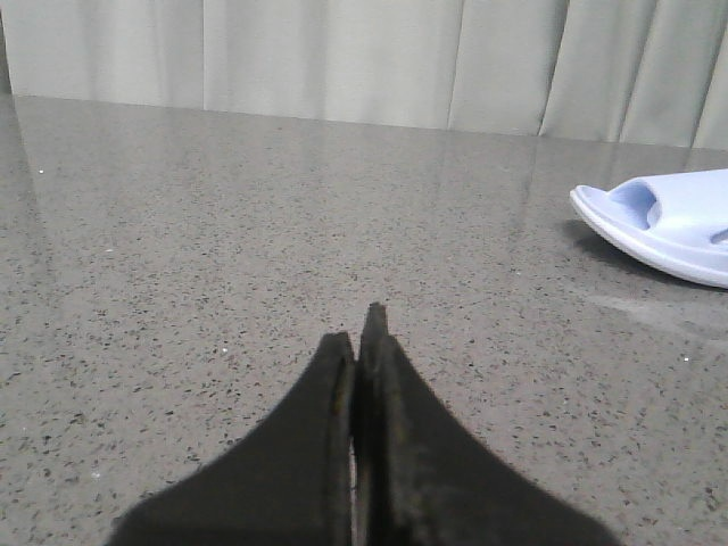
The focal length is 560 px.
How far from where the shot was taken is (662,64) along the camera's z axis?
0.679 m

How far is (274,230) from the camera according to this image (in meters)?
0.394

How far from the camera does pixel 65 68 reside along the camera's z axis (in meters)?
0.716

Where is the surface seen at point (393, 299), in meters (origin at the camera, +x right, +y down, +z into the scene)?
(0.016, 0.029, 0.315)

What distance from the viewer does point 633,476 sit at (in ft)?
0.683

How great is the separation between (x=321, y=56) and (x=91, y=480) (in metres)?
0.604

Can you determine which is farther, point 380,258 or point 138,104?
point 138,104

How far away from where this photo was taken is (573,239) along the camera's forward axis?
41.2 centimetres

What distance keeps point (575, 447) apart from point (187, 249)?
25.1 centimetres

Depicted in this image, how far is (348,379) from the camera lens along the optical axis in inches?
4.31

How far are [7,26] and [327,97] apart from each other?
1.320 feet

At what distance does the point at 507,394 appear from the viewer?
247 millimetres

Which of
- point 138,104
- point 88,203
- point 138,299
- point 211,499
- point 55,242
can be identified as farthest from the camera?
point 138,104

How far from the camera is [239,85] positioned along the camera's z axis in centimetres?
72.0

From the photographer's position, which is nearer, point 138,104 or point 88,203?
point 88,203

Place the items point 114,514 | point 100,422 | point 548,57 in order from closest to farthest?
point 114,514 → point 100,422 → point 548,57

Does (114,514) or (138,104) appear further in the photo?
(138,104)

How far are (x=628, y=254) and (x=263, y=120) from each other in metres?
0.487

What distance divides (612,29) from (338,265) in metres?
0.511

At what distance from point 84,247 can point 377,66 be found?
458 mm

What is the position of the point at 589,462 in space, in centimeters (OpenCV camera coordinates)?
(8.5, 8.1, 21.3)

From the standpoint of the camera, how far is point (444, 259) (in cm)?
36.7

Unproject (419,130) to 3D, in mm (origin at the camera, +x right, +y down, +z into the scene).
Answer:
(70, -151, 719)
